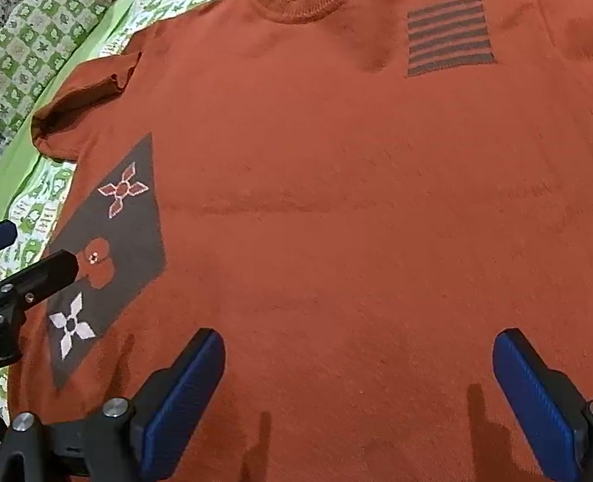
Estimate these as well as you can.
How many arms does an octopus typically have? An octopus typically has eight arms.
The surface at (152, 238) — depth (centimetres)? 26.7
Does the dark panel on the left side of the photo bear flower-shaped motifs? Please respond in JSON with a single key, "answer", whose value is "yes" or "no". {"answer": "yes"}
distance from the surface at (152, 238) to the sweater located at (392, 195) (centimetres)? 17.8
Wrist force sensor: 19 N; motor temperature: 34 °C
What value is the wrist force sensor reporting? The wrist force sensor is reporting 19 N.
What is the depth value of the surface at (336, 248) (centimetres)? 20.4
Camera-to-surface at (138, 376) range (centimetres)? 21.9
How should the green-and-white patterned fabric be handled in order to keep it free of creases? Spread it gently and smooth it flat.
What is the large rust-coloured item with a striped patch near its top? A sweater.
